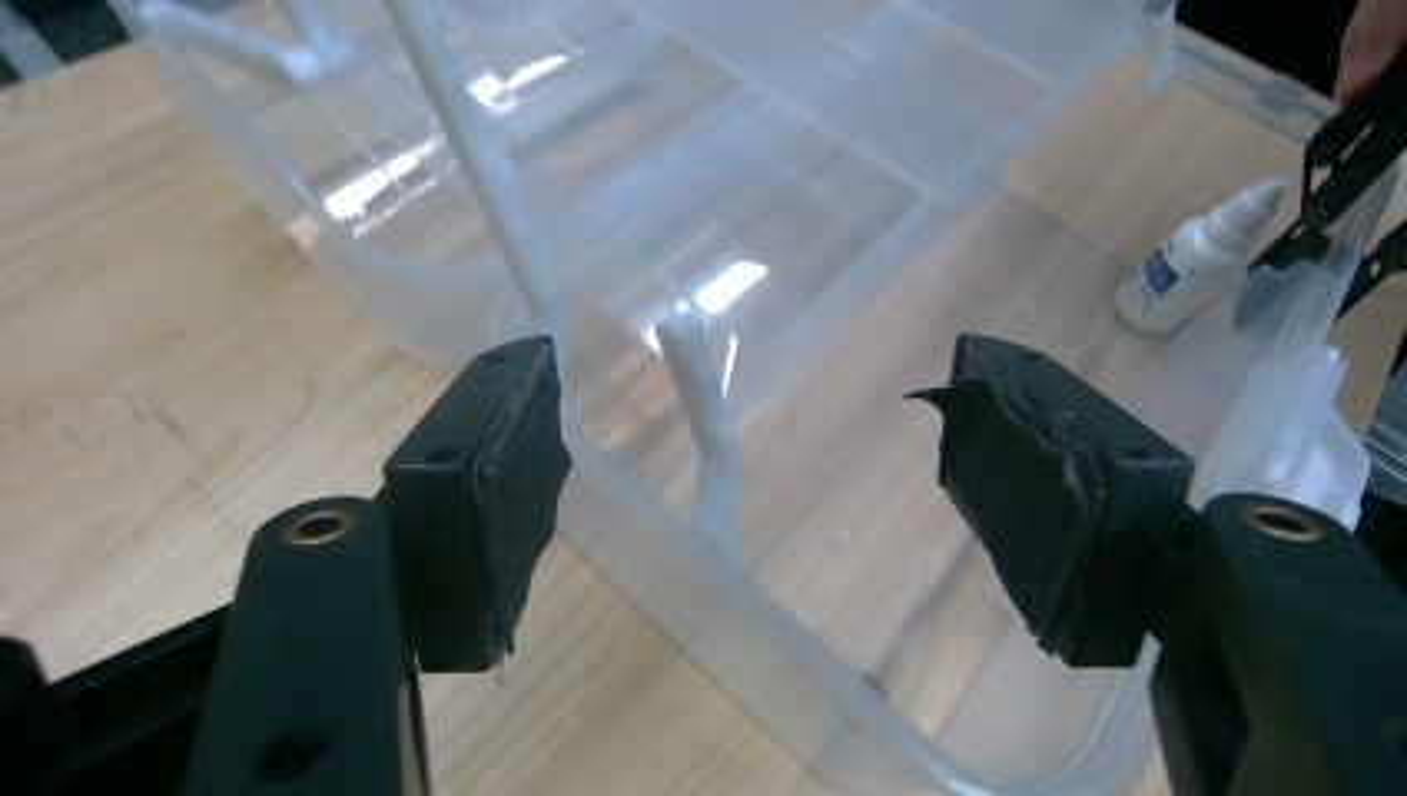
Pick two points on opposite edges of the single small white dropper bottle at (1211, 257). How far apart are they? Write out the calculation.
Physical size ≈ 3.0 cm
Endpoints: (1180, 226), (1229, 275)
Size in the image = √((1229 - 1180)² + (275 - 226)²) = 69 px
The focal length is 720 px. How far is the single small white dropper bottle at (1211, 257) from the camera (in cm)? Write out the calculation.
Depth = focal length · physical size / size in the image = 720 · 3.0 / 69 = 31.3 cm
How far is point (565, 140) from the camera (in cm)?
37.7
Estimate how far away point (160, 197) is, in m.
0.329
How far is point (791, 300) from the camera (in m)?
0.338
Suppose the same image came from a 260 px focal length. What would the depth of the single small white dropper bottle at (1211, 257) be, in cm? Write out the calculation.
Depth = focal length · physical size / size in the image = 260 · 3.0 / 69 = 11.3 cm
